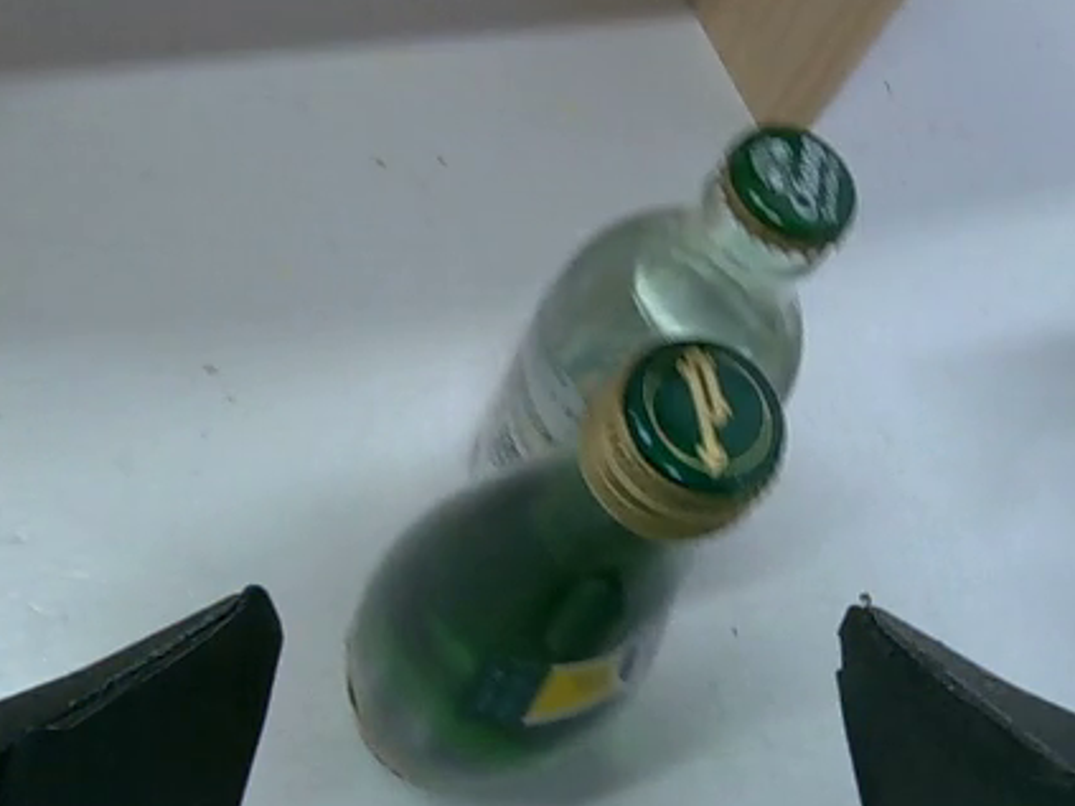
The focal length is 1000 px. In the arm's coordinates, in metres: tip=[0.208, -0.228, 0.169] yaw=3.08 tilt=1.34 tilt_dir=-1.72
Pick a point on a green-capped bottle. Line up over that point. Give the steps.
Green-capped bottle: pixel (509, 619)
Spot straight below the gripper: (461, 709)
Error right in the picture ≈ 0.002 m
Error up in the picture ≈ 0.011 m
Picture right, in the arm's axes = (cos(yaw), sin(yaw)) = (cos(3.08), sin(3.08)) = (-0.998, 0.062)
Picture up, in the arm's axes = (-sin(yaw), cos(yaw)) = (-0.062, -0.998)
Move = error right × picture right + error up × picture up = 0.002 × (-0.998, 0.062) + 0.011 × (-0.062, -0.998) = (-0.003, -0.011) m
New position = tip + move = (0.208, -0.228) + (-0.003, -0.011) = (0.205, -0.239) m
Distance to move = √((-0.003)² + (-0.011)²) = 0.011 m
Lined up to begin with (within 0.02 m)? 0.011 < 0.02, so yes
